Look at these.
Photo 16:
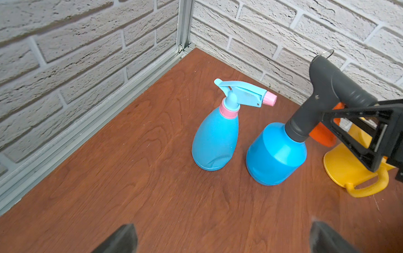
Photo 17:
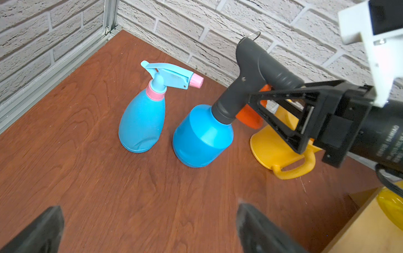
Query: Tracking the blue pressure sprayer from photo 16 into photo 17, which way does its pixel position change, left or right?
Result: left
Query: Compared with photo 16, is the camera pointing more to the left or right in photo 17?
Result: right
